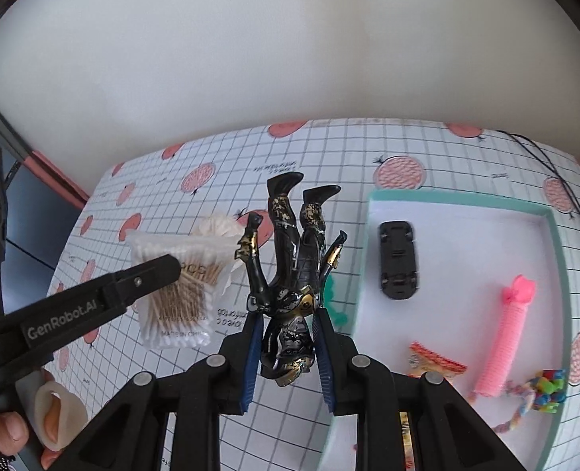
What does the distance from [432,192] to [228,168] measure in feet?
1.004

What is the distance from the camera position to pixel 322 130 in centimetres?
35.7

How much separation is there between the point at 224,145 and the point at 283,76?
17.0 cm

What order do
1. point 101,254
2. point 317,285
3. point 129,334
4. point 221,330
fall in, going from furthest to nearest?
point 101,254 > point 129,334 > point 221,330 > point 317,285

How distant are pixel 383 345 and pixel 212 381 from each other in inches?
6.63

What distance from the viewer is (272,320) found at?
0.106 m

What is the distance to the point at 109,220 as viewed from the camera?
46.9cm

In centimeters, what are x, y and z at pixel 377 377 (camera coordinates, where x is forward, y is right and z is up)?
(6.5, 2.8, -4.5)

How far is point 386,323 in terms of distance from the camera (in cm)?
19.5

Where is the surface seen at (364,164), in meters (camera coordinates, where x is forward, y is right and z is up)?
(0.297, 0.096, 0.092)

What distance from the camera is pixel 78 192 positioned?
3.706 ft

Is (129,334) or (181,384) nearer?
(181,384)

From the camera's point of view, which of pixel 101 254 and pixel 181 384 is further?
pixel 101 254

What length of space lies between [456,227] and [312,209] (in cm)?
18.7

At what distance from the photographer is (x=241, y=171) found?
0.369 m

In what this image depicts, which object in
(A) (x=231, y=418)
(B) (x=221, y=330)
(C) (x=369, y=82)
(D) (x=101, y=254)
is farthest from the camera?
(D) (x=101, y=254)

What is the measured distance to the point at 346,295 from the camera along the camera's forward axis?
0.736ft

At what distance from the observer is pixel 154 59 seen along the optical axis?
0.366 metres

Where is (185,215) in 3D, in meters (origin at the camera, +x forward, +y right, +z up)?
(0.363, -0.165, 0.033)

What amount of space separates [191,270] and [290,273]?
8.8 centimetres

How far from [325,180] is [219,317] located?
0.208 m

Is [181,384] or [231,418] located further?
[231,418]

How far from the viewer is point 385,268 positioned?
19.9 cm
